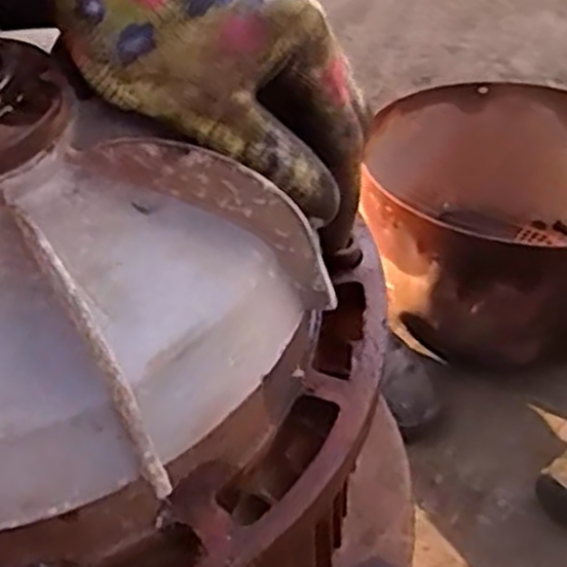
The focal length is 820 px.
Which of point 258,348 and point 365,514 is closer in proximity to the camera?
point 258,348

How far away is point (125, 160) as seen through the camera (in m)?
0.29

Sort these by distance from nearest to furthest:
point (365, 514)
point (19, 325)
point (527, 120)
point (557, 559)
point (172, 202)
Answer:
point (19, 325) < point (172, 202) < point (365, 514) < point (557, 559) < point (527, 120)

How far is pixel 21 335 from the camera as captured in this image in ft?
0.86

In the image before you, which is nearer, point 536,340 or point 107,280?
point 107,280

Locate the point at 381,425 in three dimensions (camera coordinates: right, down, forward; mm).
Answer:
(66, 95, 547)

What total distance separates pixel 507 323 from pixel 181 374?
22.11 inches

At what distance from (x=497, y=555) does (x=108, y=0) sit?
56.1cm

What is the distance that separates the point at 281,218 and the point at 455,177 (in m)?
0.79

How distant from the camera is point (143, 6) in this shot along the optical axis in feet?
0.92

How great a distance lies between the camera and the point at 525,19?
1.49 m

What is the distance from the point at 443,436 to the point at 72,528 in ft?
1.80

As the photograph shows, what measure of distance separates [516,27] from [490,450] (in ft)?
3.16

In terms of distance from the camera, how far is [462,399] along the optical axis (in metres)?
0.81

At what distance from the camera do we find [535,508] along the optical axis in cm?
70.8

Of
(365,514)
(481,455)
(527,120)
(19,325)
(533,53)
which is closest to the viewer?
(19,325)

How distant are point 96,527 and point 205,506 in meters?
0.04

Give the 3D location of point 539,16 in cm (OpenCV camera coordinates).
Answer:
(46.9, -48.8, 148.5)

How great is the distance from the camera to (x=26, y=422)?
0.25 meters

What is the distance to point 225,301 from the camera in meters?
0.28

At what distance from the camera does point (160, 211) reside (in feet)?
0.95

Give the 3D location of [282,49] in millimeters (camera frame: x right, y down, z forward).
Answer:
(0, -85, 294)

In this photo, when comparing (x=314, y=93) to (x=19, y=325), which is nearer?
(x=19, y=325)
